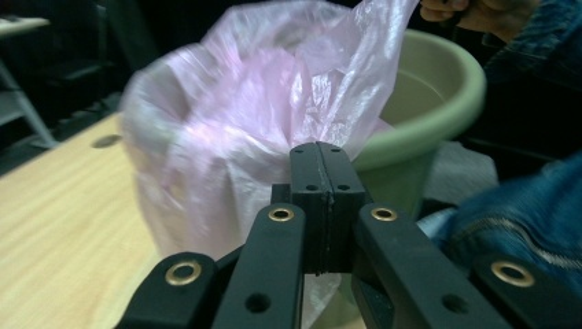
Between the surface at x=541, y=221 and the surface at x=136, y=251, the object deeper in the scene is the surface at x=136, y=251.
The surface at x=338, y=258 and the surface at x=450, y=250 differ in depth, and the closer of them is the surface at x=338, y=258.
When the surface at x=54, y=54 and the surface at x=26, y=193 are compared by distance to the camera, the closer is the surface at x=26, y=193.
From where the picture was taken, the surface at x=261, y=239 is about 65mm away.
